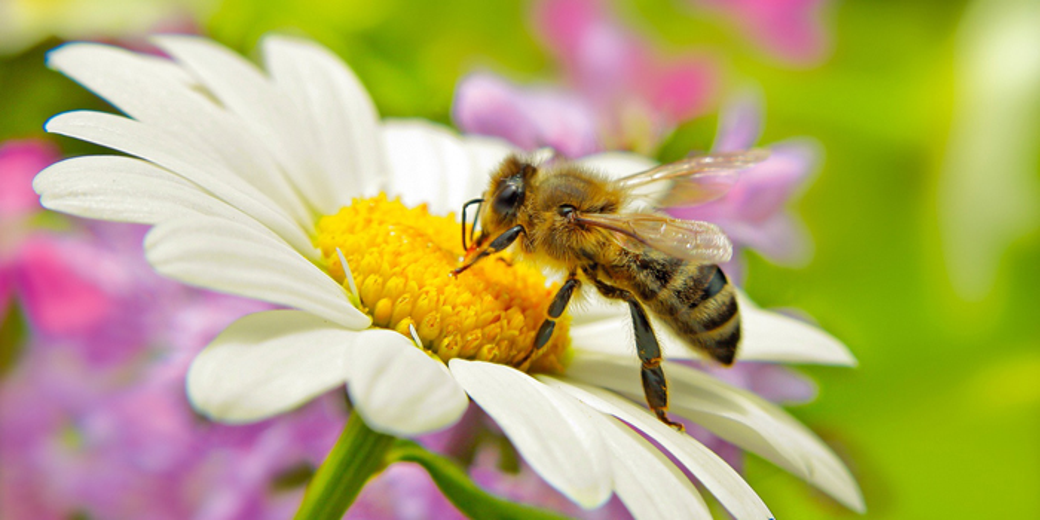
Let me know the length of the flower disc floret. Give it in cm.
1.3 centimeters

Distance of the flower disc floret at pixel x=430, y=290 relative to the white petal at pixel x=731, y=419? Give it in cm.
1.5 centimeters

